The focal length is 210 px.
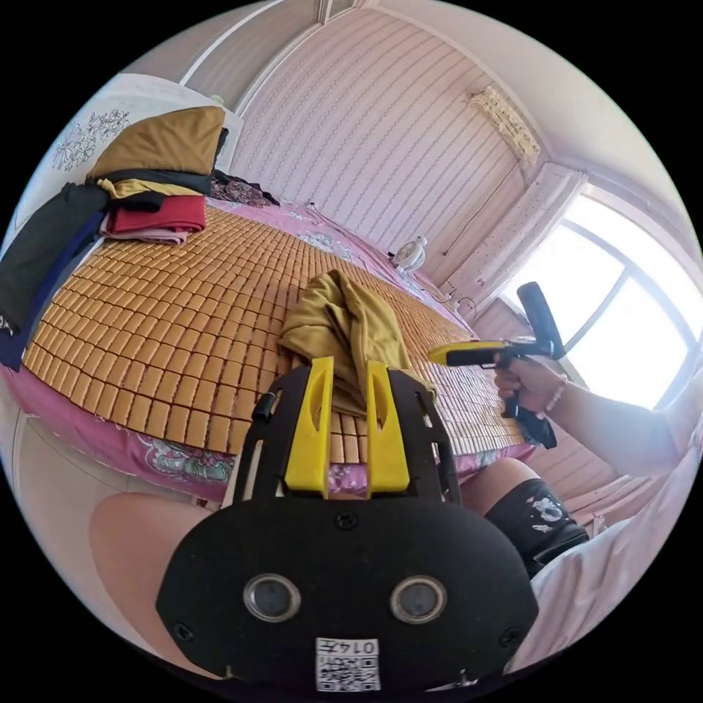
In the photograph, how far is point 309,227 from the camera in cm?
111.0

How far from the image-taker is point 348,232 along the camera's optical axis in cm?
164.2

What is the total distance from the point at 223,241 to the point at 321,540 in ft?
2.296

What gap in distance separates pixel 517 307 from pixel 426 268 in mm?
1183

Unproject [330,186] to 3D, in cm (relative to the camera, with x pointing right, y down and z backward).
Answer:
(-21.2, -163.9, -155.2)

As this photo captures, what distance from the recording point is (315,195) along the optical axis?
1.604m

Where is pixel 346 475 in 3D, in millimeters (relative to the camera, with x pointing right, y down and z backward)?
(-9, 173, -276)

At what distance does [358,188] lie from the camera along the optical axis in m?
1.600

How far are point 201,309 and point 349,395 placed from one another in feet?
0.973

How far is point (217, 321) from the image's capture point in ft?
0.986

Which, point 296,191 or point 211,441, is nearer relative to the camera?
point 211,441

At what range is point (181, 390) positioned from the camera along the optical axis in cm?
20.0

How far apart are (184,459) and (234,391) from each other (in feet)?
0.358

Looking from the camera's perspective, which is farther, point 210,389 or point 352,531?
point 210,389

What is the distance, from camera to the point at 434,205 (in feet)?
5.776

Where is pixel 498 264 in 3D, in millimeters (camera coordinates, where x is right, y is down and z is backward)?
(1615, -1040, -1811)

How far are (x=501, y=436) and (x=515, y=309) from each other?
1865mm

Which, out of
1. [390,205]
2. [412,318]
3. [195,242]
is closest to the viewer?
[195,242]

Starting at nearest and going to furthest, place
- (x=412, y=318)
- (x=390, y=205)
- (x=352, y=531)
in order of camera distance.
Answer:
(x=352, y=531) → (x=412, y=318) → (x=390, y=205)

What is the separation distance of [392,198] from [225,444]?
2348 mm

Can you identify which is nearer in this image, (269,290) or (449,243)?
(269,290)

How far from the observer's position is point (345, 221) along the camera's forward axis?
1.849 meters

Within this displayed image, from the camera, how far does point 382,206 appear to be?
5.791ft
